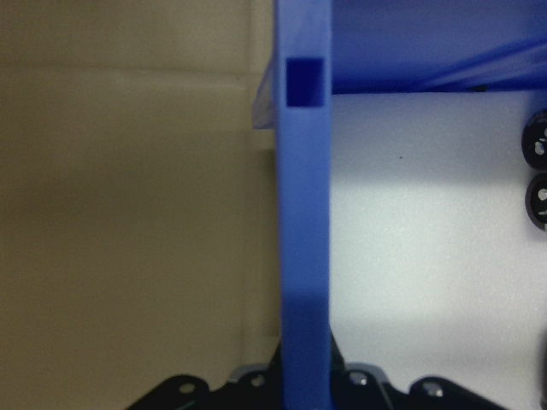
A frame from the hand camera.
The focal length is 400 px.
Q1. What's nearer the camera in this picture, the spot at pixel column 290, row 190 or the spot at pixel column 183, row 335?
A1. the spot at pixel column 290, row 190

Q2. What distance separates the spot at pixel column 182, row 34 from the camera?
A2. 255 mm

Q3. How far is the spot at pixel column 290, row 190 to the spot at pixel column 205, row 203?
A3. 186 mm

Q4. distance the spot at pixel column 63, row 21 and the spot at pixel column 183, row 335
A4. 223 mm

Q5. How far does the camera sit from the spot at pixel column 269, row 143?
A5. 267 mm

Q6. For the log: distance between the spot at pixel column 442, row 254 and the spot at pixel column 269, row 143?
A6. 139 mm

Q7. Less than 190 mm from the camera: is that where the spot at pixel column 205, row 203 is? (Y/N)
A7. N

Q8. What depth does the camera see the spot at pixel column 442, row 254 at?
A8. 267 mm

